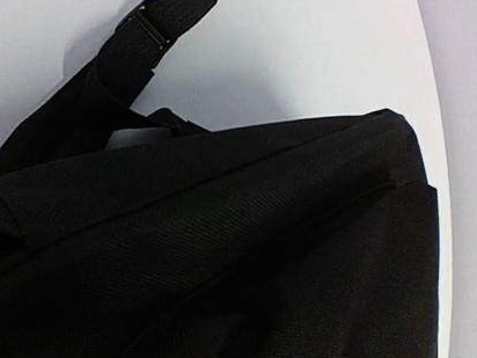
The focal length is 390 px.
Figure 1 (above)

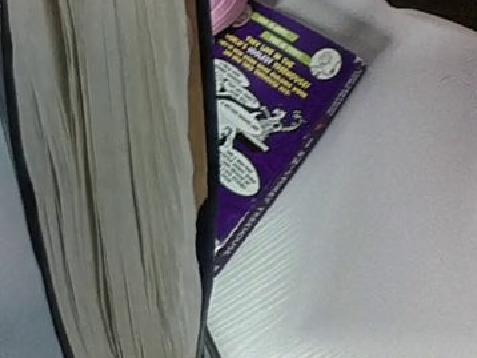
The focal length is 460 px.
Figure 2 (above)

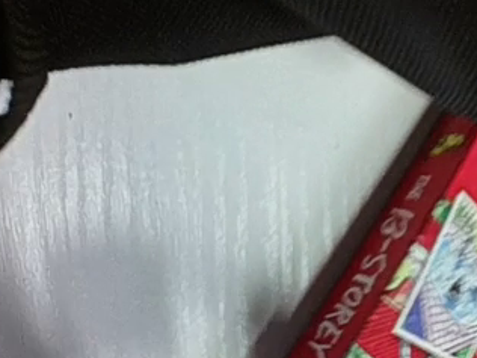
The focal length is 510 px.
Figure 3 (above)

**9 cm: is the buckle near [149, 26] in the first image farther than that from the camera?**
Yes.

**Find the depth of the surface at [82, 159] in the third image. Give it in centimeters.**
9.2 cm.

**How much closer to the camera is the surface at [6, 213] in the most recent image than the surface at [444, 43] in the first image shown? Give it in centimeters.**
48.0 cm.

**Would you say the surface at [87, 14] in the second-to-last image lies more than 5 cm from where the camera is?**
Yes.

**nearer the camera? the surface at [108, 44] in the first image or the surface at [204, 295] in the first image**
The surface at [204, 295] in the first image.

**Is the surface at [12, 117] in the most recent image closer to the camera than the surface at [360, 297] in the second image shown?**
Yes.

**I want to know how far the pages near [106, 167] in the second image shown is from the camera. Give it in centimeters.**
7.0 cm.

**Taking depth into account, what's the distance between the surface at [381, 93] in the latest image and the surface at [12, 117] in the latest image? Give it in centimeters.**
8.6 cm.

